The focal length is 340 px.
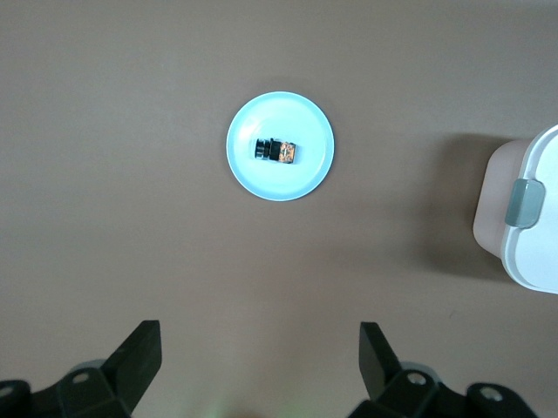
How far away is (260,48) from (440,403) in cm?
58.7

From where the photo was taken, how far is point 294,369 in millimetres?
670

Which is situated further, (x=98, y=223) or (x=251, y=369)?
(x=251, y=369)

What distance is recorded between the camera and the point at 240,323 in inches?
25.86

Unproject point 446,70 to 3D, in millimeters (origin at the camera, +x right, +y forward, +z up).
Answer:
(280, 569, 241)

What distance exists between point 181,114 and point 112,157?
151 millimetres

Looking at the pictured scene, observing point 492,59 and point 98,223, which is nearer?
point 492,59

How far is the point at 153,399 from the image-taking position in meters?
0.691

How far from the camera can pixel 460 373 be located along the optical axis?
0.661 meters

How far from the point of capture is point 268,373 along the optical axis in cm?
67.3

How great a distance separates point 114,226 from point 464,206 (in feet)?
2.116

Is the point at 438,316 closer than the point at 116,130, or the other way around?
the point at 116,130

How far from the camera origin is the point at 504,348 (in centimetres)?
65.0

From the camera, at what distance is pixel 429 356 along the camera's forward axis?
65.8cm

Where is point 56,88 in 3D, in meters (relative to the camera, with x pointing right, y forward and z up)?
(-0.400, 0.593, 0.221)

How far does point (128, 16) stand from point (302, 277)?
550 mm

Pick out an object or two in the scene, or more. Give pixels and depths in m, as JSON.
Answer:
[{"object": "switch", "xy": [276, 151], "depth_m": 0.573}, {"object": "blue plate", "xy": [313, 170], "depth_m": 0.595}]

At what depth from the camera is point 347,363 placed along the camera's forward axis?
2.180ft
